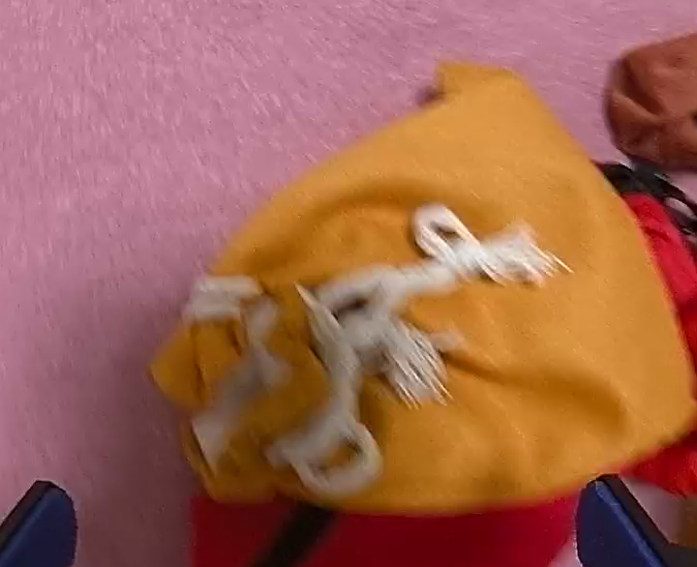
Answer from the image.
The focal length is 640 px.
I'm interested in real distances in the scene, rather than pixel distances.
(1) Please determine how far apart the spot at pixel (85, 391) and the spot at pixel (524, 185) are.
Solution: The distance is about 132 mm.
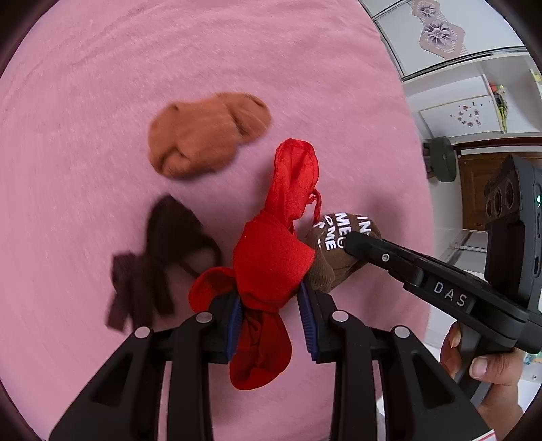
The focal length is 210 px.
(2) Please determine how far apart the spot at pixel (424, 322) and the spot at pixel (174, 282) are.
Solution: The distance is about 410 mm.
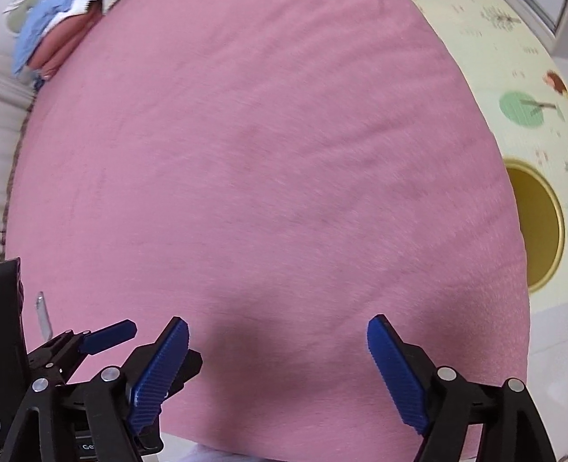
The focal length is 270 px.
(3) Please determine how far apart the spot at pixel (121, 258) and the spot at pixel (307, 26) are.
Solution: The distance is about 478 mm.
